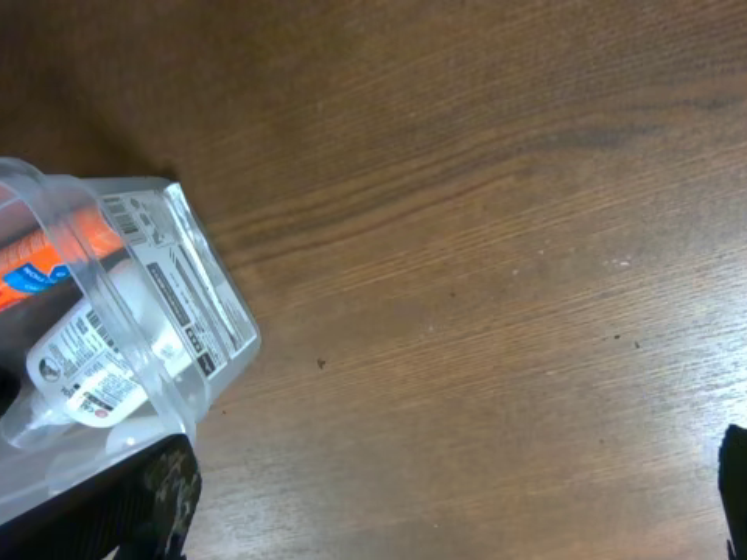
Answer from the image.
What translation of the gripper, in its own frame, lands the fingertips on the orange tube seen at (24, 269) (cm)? left by 21.7 cm, then down by 3.3 cm, then forward by 16.5 cm
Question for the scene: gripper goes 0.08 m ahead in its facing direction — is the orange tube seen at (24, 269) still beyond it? yes
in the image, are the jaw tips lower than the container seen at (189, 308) yes
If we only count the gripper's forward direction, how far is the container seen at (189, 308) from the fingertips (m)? 0.133 m
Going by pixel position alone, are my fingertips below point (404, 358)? yes
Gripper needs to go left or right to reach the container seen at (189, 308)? left
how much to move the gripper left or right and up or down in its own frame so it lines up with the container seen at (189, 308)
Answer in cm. left by 11.7 cm, then down by 3.8 cm
